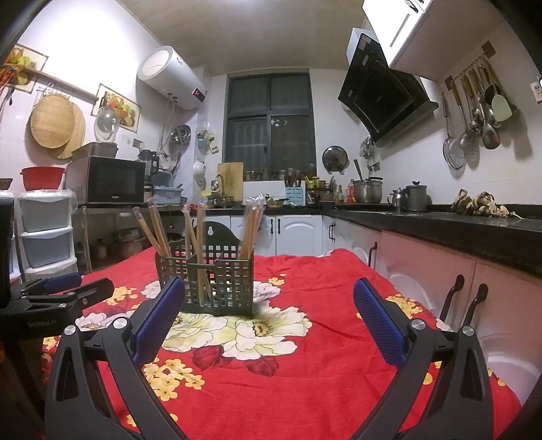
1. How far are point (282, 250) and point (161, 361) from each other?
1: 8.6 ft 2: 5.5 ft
2: 5.5 ft
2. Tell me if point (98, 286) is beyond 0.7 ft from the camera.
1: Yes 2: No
2: No
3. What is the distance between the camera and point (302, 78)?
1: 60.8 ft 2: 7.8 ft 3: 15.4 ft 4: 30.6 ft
2: 7.8 ft
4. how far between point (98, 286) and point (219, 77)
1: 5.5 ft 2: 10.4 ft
2: 10.4 ft
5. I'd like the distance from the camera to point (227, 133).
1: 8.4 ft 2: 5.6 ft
1: 8.4 ft
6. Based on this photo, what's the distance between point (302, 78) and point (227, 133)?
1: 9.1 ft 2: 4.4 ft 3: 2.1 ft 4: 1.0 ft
2: 4.4 ft
